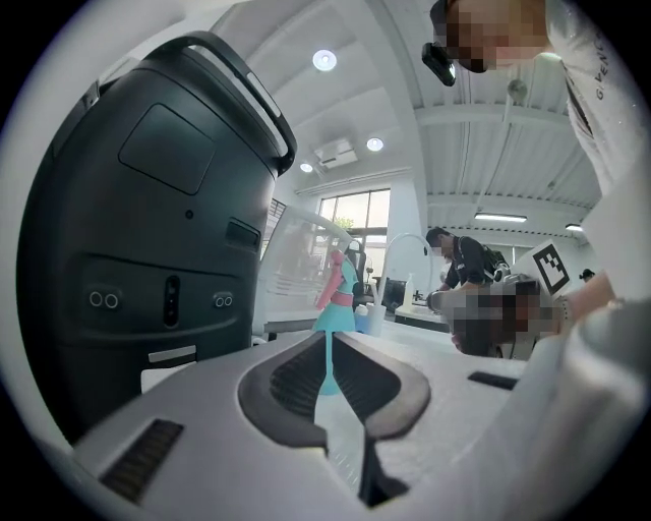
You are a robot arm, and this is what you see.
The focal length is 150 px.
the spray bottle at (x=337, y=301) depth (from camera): 20.6 centimetres.
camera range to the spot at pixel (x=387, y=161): 426.6 centimetres.
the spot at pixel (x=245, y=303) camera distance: 38.1 centimetres.
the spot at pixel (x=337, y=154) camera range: 449.8 centimetres.
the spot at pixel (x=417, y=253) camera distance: 371.3 centimetres.
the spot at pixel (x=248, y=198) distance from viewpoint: 33.9 centimetres.
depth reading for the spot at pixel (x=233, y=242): 31.5 centimetres.
